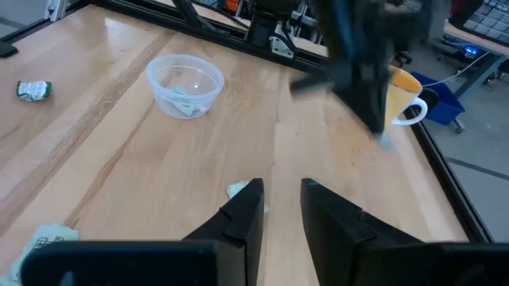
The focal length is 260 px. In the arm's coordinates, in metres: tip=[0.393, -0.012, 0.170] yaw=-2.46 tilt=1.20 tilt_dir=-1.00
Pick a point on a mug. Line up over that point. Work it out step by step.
Mug: pixel (406, 86)
Spot straight below the gripper: below the picture
Gap right in the picture ≈ 0.269 m
Gap up in the picture ≈ 0.316 m
Picture right, in the arm's axes = (cos(yaw), sin(yaw)) = (cos(-2.46), sin(-2.46)) = (-0.777, -0.630)
Picture up, in the arm's axes = (-sin(yaw), cos(yaw)) = (0.630, -0.777)
Move = gap right × picture right + gap up × picture up = 0.269 × (-0.777, -0.630) + 0.316 × (0.630, -0.777) = (-0.010, -0.415) m
Target = tip + move = (0.393, -0.012) + (-0.010, -0.415) = (0.383, -0.427) m
Distance to move = √((-0.010)² + (-0.415)²) = 0.415 m
Lined up before the move (within 0.02 m)? 0.415 ≥ 0.02, so no
